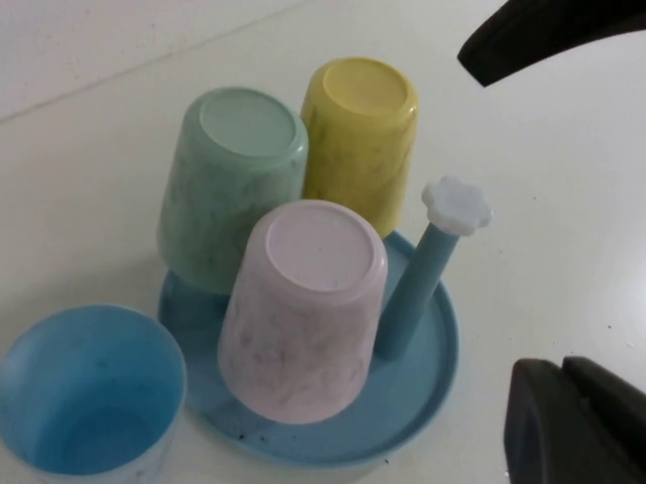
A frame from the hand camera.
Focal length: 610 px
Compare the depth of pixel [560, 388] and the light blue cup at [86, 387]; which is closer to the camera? pixel [560, 388]
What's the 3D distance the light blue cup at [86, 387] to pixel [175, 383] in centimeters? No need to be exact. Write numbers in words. six centimetres
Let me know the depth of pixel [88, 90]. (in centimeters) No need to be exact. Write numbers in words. fifty-two centimetres
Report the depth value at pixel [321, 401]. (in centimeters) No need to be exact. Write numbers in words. thirty centimetres
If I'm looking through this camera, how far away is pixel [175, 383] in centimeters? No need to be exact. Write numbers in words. thirty centimetres
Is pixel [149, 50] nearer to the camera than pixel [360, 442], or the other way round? pixel [360, 442]
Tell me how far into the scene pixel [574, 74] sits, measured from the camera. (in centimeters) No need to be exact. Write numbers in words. sixty-five centimetres
